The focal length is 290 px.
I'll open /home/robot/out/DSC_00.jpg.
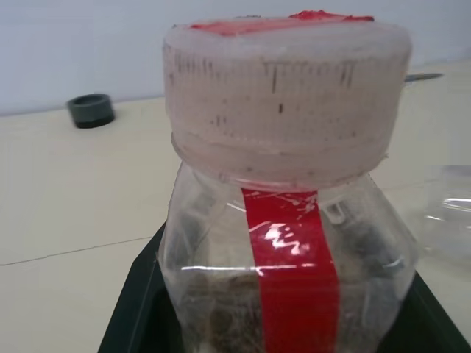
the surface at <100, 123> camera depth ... 447 millimetres
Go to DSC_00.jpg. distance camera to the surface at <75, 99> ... 461 millimetres
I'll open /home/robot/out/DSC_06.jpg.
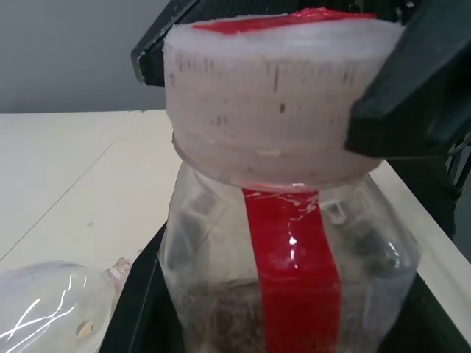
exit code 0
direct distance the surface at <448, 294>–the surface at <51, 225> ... 355 millimetres
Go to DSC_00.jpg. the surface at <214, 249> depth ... 75 millimetres
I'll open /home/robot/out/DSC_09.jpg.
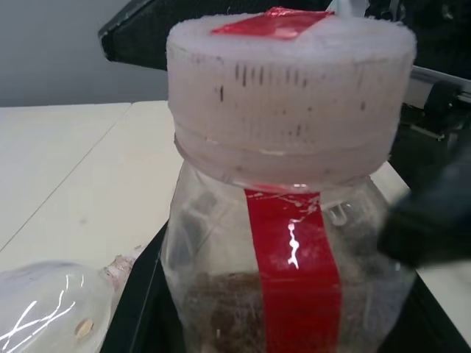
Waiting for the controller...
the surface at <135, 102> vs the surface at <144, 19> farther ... the surface at <135, 102>
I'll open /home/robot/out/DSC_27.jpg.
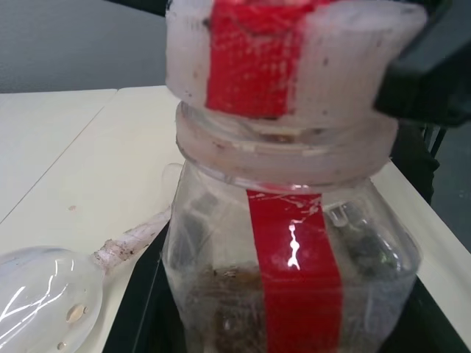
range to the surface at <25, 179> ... 324 millimetres
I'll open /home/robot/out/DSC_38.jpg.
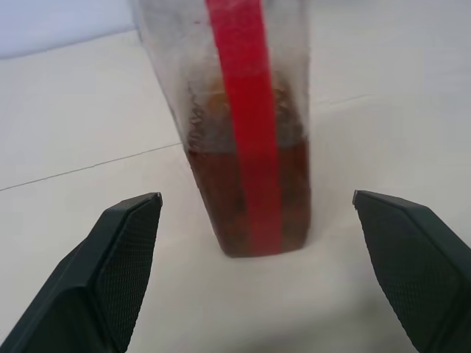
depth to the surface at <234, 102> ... 88 millimetres
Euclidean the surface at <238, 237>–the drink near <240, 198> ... 21 millimetres
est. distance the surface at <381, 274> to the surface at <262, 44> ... 74 millimetres
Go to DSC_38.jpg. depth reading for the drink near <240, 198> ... 110 millimetres
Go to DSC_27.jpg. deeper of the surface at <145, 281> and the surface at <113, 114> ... the surface at <113, 114>
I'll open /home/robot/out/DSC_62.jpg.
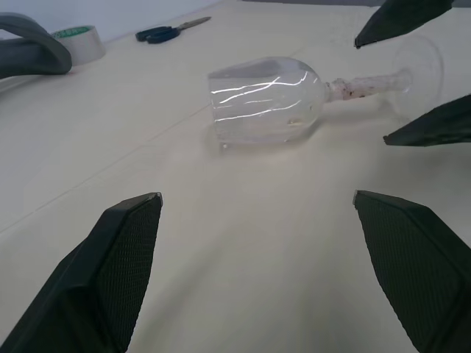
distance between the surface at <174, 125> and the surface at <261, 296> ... 201 millimetres
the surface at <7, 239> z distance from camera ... 203 millimetres
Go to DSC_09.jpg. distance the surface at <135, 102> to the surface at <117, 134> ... 138 millimetres
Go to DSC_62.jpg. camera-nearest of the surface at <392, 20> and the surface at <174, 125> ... the surface at <392, 20>
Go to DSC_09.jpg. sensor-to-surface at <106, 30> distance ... 65 millimetres
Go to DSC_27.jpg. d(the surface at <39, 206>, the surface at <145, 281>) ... 286 millimetres
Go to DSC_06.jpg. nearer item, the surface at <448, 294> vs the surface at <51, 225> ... the surface at <448, 294>
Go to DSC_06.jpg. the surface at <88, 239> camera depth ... 276 millimetres
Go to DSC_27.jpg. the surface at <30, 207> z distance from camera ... 287 millimetres
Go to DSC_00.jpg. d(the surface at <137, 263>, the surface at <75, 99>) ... 474 millimetres
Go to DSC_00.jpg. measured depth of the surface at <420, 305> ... 65 millimetres
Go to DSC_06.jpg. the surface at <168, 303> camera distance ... 61 millimetres
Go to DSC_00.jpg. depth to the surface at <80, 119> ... 442 millimetres
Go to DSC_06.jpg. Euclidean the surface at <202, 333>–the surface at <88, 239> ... 255 millimetres
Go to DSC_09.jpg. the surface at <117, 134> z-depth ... 451 millimetres
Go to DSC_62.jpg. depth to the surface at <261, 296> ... 151 millimetres
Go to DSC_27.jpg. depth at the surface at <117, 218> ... 266 millimetres
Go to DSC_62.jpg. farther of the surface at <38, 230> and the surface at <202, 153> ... the surface at <202, 153>
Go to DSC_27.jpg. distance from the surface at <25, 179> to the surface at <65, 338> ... 238 millimetres
